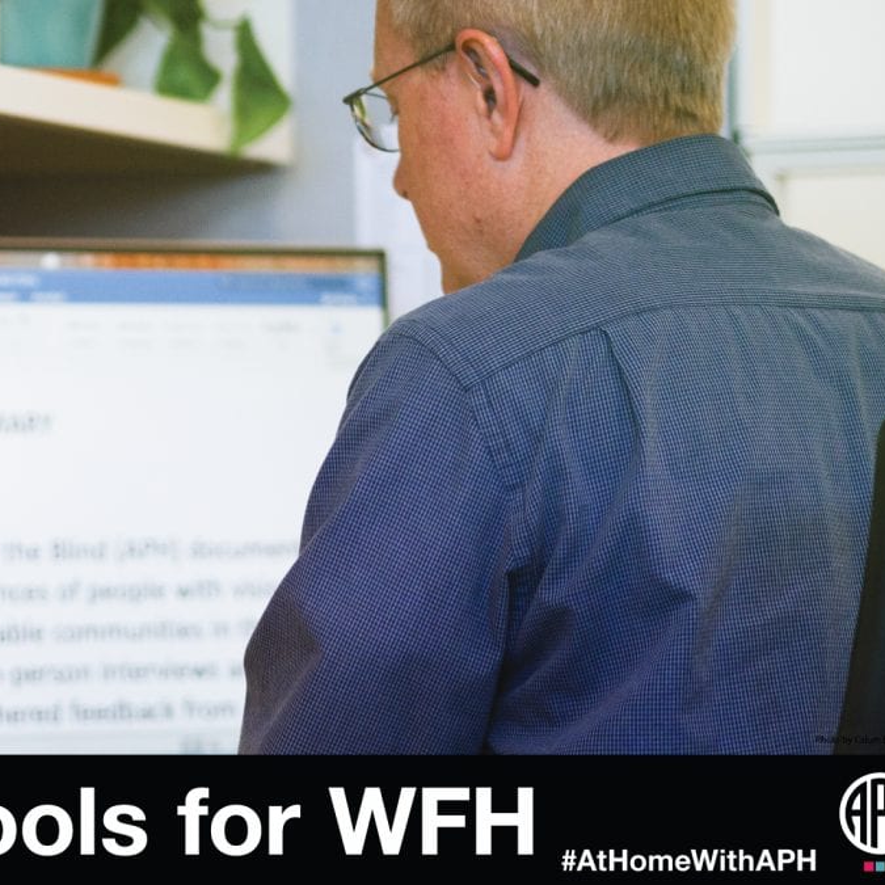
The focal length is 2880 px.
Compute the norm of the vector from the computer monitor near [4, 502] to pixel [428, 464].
53.6cm.

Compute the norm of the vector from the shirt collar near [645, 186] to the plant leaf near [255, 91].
55.2cm.

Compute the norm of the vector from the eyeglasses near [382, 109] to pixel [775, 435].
59.3cm.

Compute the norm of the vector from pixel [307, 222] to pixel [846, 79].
38.7cm.

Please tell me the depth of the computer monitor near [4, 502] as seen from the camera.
190.9cm.

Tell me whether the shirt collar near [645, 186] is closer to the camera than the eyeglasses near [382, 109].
Yes.

